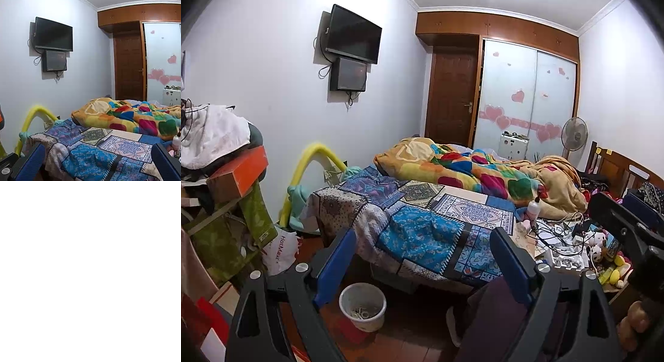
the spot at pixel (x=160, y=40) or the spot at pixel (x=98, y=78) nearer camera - the spot at pixel (x=160, y=40)
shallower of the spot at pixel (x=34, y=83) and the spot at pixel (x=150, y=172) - the spot at pixel (x=150, y=172)
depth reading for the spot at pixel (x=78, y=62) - 2.21 m
